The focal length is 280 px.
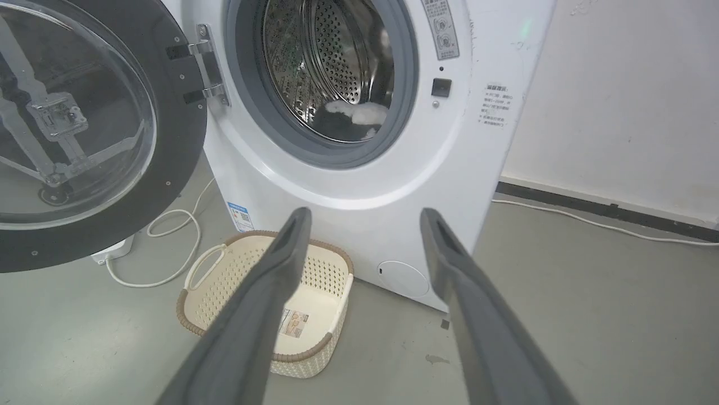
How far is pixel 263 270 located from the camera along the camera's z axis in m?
0.078

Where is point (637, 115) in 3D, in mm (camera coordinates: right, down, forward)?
(714, -215, 662)

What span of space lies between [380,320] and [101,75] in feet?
2.116

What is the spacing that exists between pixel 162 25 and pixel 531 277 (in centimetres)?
91.1

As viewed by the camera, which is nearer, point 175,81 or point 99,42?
point 99,42

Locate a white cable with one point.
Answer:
(199, 237)

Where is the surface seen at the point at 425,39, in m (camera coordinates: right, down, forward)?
(0.082, -0.193, 0.327)

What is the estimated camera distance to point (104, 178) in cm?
39.4

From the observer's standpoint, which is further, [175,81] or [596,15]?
[596,15]

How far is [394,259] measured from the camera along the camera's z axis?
1.831ft

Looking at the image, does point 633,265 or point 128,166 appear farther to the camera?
point 633,265

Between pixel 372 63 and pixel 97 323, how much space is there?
0.912m

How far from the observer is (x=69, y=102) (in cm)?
34.1

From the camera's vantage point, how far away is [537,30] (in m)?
0.262

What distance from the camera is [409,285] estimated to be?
23.10 inches

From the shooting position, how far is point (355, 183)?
0.509 meters

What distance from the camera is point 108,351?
56.5cm

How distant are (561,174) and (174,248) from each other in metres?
1.181
